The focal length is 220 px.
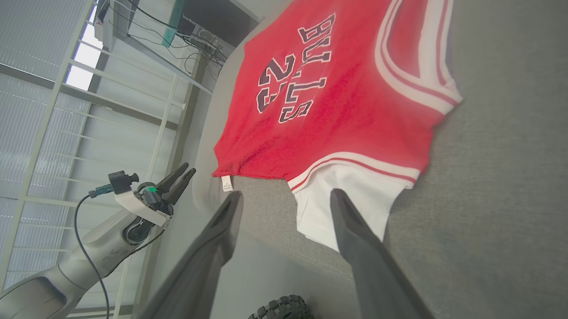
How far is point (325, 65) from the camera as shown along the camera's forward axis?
25.7cm

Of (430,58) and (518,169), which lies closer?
(518,169)

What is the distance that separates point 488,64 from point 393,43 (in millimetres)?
78

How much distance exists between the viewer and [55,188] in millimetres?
1325

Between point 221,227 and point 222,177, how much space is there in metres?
0.376

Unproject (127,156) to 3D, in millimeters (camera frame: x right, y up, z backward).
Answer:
(-1117, 16, -1555)

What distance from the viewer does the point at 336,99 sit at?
23.2cm

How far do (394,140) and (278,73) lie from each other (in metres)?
0.232

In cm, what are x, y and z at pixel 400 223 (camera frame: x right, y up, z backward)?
(9.0, -4.9, -16.4)

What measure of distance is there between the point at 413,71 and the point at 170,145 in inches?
72.47

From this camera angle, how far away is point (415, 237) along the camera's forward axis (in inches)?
6.11

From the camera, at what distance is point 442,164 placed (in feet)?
0.481

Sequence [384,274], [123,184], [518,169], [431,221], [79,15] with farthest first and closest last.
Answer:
[79,15] → [123,184] → [431,221] → [518,169] → [384,274]

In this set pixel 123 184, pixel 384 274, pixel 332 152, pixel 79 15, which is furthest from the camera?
pixel 79 15

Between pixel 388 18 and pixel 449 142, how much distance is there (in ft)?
0.444

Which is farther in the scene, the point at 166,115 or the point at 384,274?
the point at 166,115

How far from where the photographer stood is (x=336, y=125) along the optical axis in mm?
225

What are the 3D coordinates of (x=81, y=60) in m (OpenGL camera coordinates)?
(-1.307, 0.646, -1.364)

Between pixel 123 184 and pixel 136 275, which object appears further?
pixel 136 275

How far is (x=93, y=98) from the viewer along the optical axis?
4.666 feet

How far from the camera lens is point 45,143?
1289 mm

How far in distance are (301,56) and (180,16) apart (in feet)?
3.407

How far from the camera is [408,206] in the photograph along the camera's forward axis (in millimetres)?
160
